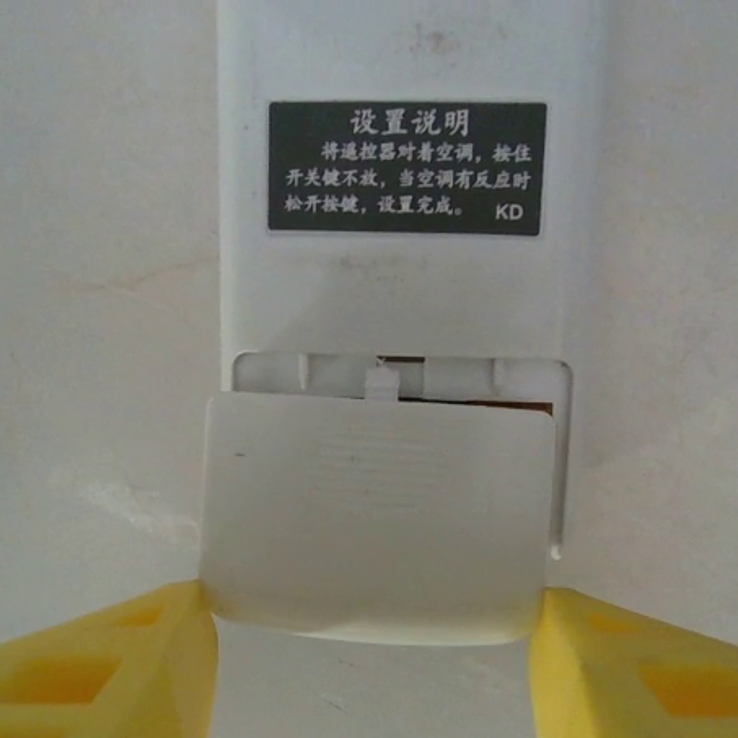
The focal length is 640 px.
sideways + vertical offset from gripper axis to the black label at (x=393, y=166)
It's 2 mm right and 61 mm up.
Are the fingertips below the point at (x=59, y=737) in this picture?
No.
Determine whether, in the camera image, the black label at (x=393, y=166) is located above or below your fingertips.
The black label at (x=393, y=166) appears above the fingertips in the camera image.
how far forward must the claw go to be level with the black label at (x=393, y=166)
About 21 mm, forward only.
